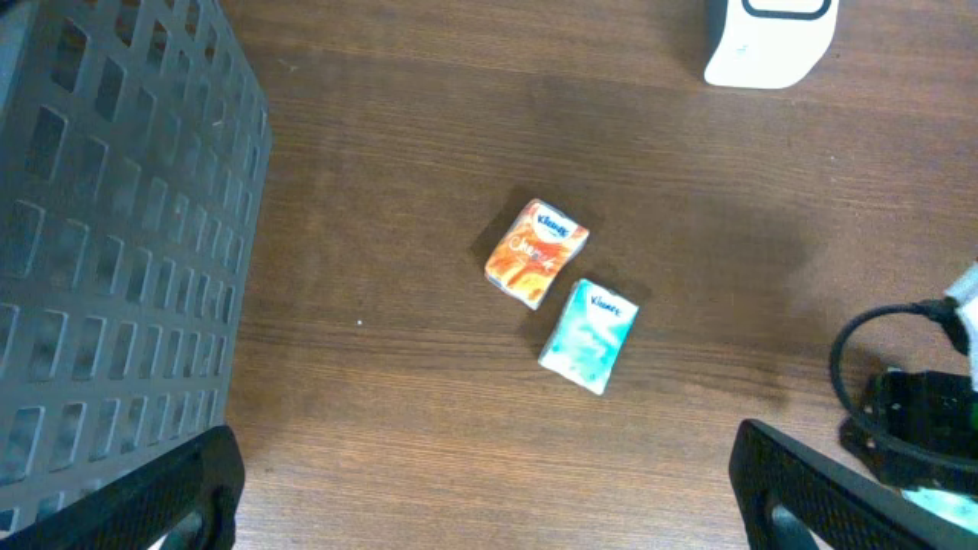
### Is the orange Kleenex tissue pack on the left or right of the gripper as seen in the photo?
right

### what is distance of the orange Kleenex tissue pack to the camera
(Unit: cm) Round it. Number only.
40

